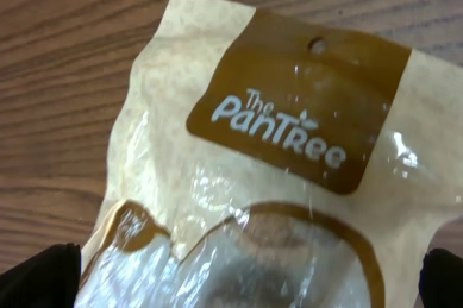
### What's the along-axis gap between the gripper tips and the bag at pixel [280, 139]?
0.053 meters.

